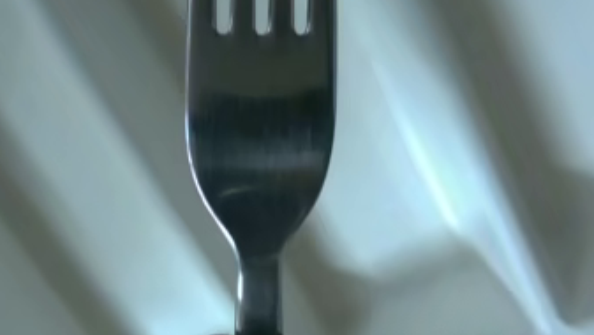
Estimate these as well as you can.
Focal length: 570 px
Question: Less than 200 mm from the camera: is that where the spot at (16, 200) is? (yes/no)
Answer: no

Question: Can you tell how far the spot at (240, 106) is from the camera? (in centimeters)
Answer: Close to 8 cm.

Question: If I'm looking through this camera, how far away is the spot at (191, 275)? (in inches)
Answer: About 10 in from the camera.

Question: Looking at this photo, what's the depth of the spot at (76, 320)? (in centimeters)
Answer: Approximately 26 cm.

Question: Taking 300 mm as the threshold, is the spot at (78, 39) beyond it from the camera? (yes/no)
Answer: no

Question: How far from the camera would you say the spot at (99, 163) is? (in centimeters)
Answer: It's 24 cm away.

